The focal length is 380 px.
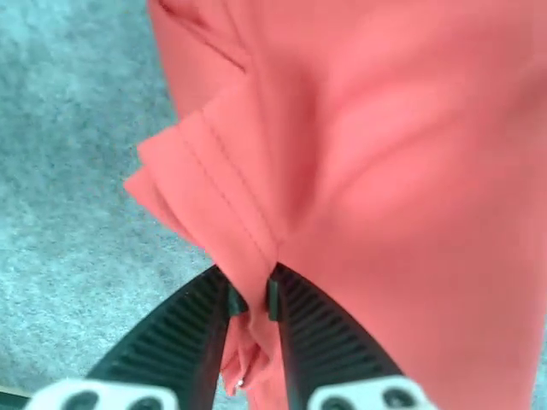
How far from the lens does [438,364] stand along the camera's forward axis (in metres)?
0.192

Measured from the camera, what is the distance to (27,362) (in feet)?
0.670

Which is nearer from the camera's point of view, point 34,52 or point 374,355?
point 374,355

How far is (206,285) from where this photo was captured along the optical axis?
0.374 ft

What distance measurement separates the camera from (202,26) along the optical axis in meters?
0.127

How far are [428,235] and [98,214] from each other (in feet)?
0.456

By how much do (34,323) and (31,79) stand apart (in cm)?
12.1

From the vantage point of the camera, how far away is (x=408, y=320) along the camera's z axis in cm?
18.0

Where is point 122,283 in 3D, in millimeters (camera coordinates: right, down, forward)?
(-74, 36, 180)

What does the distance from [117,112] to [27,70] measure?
33mm

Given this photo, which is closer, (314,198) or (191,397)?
(191,397)

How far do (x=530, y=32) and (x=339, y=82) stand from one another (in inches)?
2.55

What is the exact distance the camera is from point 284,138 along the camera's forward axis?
0.142 metres

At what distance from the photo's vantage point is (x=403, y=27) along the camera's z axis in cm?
12.6

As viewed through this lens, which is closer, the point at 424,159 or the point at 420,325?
the point at 424,159

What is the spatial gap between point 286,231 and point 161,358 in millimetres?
81

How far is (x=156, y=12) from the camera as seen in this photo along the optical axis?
12.7 cm

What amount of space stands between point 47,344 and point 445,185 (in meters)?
0.206

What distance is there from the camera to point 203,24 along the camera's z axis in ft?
0.417

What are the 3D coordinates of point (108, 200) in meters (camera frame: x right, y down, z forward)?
(-0.072, -0.002, 0.161)

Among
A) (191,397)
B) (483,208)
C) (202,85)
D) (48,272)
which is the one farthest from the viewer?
(48,272)

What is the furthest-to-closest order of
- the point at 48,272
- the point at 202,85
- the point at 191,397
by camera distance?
1. the point at 48,272
2. the point at 202,85
3. the point at 191,397

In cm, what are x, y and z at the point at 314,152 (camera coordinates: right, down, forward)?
(1.2, -2.0, 14.5)
